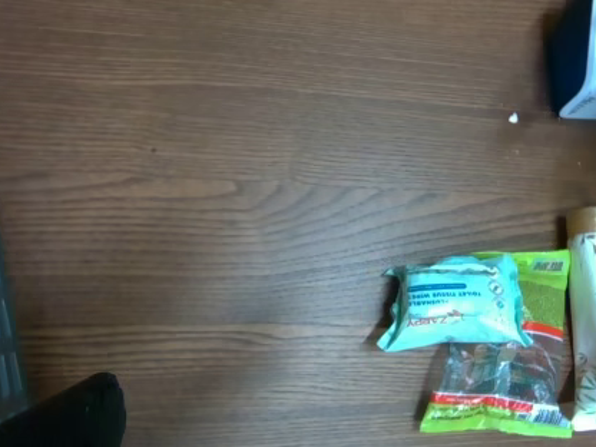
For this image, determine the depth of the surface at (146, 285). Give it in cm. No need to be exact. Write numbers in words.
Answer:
Forty centimetres
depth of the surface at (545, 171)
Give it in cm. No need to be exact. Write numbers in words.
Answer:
Forty-six centimetres
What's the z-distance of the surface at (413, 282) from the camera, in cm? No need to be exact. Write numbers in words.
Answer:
Thirty-eight centimetres
